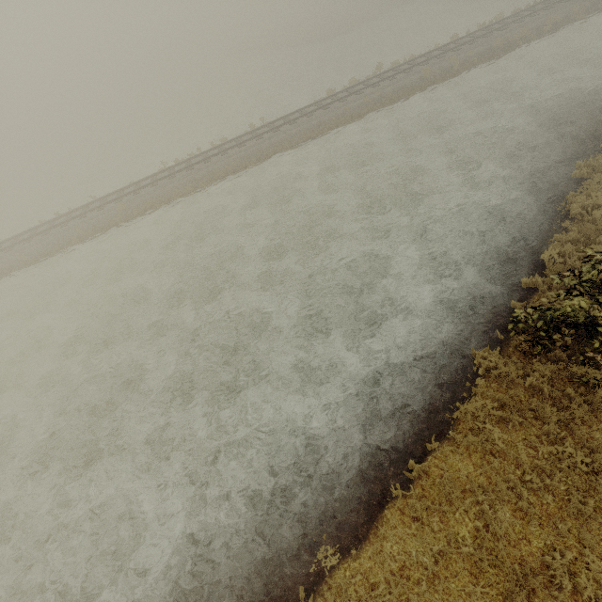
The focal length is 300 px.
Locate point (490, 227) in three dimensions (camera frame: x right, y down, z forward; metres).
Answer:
(7.18, -2.80, 11.40)

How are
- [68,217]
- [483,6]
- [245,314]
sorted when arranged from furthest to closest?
[483,6], [68,217], [245,314]

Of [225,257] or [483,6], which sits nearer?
[225,257]

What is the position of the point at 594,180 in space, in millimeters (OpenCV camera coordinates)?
(10605, -4361, 10859)

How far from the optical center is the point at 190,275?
15.1m

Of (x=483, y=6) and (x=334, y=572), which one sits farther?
(x=483, y=6)

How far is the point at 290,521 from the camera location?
702cm

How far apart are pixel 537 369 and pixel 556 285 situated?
2.96 m

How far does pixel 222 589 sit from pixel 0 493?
8.89m

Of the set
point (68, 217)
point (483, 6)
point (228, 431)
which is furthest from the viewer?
point (483, 6)

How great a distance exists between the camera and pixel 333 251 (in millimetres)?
13188

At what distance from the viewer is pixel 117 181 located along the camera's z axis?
29.8 m

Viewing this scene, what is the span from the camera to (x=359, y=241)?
13133 millimetres

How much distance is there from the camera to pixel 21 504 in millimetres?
9445

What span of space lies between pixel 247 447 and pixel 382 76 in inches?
1114

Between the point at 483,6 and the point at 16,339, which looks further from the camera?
the point at 483,6

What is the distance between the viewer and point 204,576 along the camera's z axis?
269 inches

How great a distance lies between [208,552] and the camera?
7109 mm

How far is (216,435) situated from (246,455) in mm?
1275

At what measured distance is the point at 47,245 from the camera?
2092 centimetres
